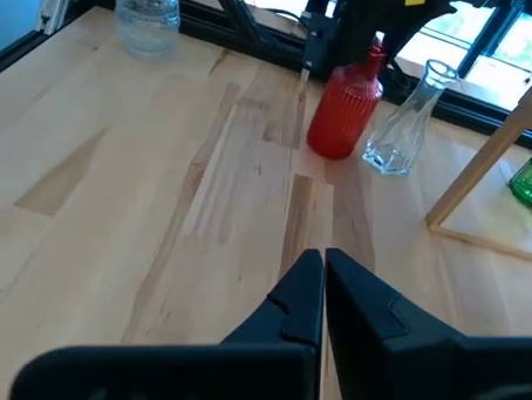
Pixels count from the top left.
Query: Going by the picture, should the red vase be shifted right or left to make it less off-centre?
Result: left
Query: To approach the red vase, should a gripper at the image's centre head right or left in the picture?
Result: right
